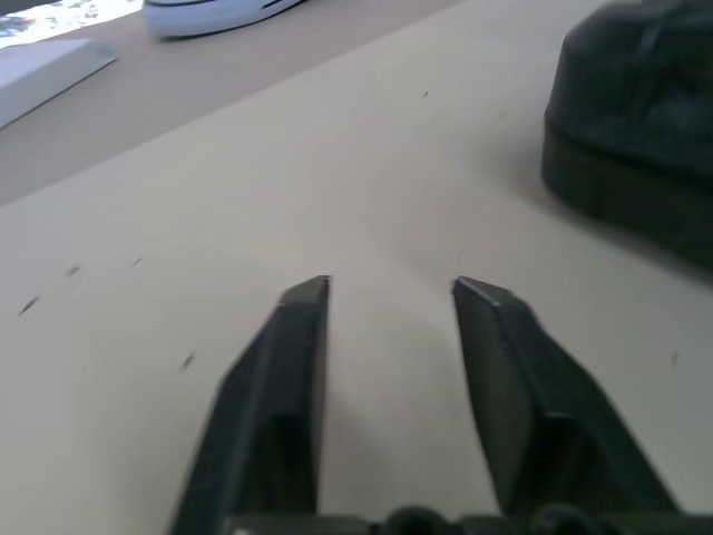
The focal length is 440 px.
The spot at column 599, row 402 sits 6.6 cm from the camera.
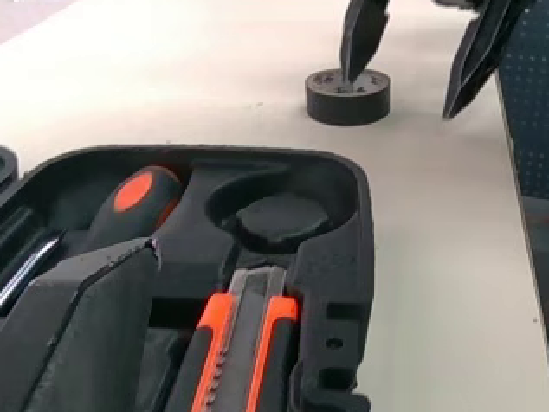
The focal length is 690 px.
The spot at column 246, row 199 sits 28.0 cm from the camera.
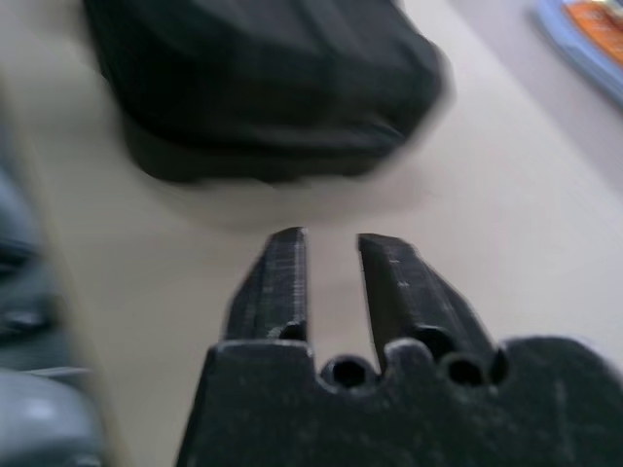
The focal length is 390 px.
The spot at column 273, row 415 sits 5.2 cm from the camera.
